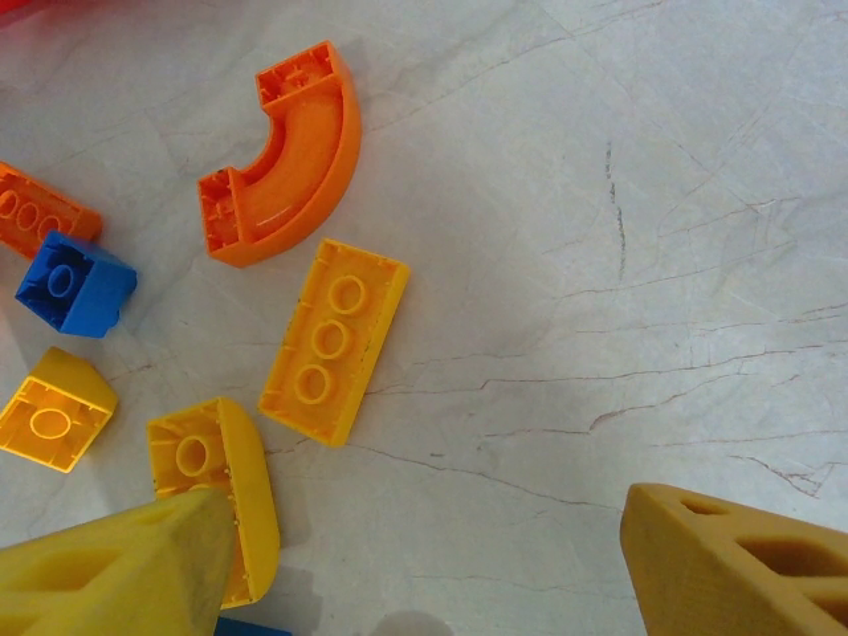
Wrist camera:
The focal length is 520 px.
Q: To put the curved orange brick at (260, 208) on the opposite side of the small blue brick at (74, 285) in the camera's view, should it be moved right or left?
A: left
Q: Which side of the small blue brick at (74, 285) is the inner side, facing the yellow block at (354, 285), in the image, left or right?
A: right
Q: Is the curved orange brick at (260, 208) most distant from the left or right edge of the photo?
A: right
